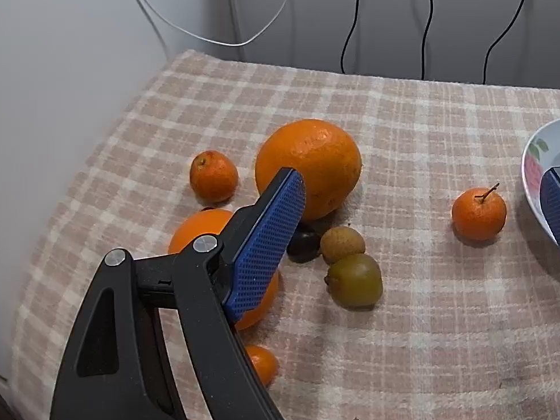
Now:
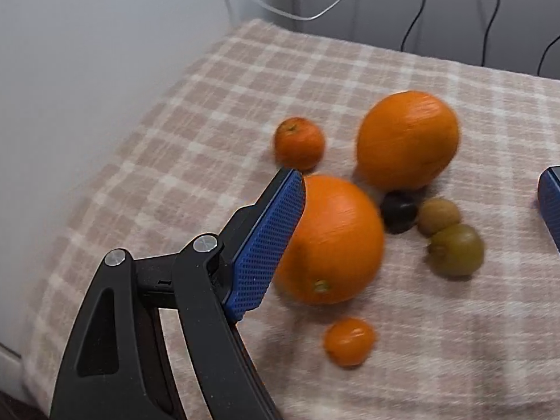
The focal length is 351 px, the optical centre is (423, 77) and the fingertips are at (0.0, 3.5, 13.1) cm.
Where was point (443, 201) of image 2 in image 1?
[344, 230]
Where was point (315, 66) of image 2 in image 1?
[238, 94]
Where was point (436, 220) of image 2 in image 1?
[334, 251]
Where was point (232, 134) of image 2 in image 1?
[160, 170]
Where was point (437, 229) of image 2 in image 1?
[334, 260]
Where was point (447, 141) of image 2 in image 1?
[340, 171]
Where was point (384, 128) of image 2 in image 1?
[273, 161]
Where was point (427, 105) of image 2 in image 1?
[316, 135]
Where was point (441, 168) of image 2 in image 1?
[343, 195]
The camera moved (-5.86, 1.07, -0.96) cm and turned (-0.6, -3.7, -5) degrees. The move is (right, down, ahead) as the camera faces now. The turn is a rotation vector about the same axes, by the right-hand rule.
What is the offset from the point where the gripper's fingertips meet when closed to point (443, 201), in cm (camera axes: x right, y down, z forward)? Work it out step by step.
Same point in image 1: (344, 230)
Lens distortion: too large to triangulate
Depth by eye ≈ 21.5 cm
Right of the camera ≈ 1.3 cm
Down from the camera ≈ 8.0 cm
From the fingertips = (right, down, depth) - fingertips = (1.3, 8.0, 21.5) - (0.0, 3.5, 13.1) = (1.3, 4.5, 8.4) cm
If I closed now, would that point be between the fingertips? no
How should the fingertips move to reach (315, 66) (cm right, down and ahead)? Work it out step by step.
Same point in image 1: (238, 94)
Lens distortion: too large to triangulate
Depth by eye ≈ 34.5 cm
Right of the camera ≈ -11.0 cm
Down from the camera ≈ -1.2 cm
From the fingertips = (right, down, depth) - fingertips = (-11.0, -1.2, 34.5) - (0.0, 3.5, 13.1) = (-11.0, -4.7, 21.4) cm
If I closed now, would that point be between the fingertips? no
